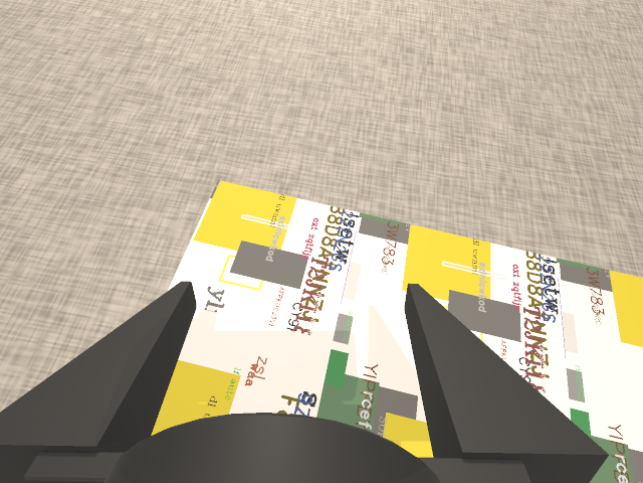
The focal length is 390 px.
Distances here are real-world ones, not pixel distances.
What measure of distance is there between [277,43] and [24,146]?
0.197 m

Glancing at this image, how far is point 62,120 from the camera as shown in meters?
0.264

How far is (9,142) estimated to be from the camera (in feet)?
0.826

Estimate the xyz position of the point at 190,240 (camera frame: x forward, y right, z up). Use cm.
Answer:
(22.7, -7.6, 0.0)

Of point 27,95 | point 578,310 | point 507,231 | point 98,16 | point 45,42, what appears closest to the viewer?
point 578,310

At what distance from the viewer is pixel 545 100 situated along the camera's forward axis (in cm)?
31.4

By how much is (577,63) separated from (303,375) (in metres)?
0.350

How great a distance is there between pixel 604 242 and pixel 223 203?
9.47 inches

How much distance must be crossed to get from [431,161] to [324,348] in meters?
0.150

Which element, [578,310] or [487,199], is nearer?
[578,310]

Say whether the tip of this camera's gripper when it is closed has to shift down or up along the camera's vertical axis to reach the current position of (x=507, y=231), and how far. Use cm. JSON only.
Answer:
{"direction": "up", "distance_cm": 2.5}

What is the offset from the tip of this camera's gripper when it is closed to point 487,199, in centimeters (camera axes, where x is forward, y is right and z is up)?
(11.6, 11.7, 4.7)

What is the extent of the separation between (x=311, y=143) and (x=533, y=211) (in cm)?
15.4

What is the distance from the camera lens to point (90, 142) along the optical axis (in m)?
0.257

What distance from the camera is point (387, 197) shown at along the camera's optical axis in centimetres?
25.3

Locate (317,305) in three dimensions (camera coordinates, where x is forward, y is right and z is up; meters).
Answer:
(0.213, -0.002, -0.035)

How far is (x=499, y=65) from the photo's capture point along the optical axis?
0.331 meters

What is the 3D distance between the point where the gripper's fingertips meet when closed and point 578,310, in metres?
0.175

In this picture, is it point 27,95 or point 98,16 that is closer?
point 27,95

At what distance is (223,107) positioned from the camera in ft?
0.926

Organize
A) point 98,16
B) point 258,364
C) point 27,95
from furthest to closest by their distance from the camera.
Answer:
point 98,16
point 27,95
point 258,364

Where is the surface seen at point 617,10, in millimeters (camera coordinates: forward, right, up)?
(390, 293, 228)

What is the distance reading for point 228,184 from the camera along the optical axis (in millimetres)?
249

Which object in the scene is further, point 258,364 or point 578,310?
point 578,310

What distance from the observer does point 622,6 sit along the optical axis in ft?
1.294

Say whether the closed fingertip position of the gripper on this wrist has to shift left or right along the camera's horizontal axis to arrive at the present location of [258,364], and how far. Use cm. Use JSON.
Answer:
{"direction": "left", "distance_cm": 2.3}

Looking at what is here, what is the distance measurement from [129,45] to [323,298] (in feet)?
0.836
